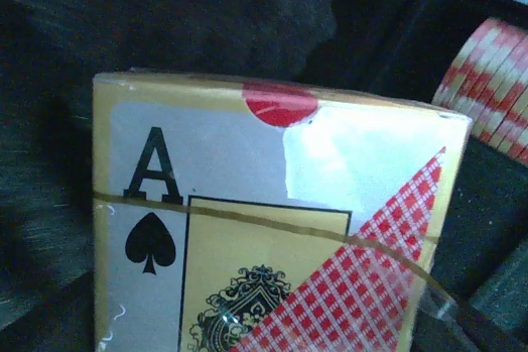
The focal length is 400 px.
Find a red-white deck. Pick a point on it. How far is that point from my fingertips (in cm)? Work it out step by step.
Where the fingertips would meet: pixel (249, 289), depth ≈ 9.5 cm
Red-white deck: pixel (275, 240), depth ≈ 7.0 cm
Forward = object depth - fingertip depth = 7.0 - 9.5 = -2.5 cm
Right of the fingertips ≈ 0.4 cm
Down from the fingertips ≈ -1.8 cm
Straight-line distance = sqrt(forward^2 + right^2 + down^2) = sqrt((-2.5)^2 + 0.4^2 + (-1.8)^2) = 3.1 cm
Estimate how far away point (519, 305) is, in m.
0.150
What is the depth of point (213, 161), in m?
0.067
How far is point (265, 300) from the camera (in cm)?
7.2
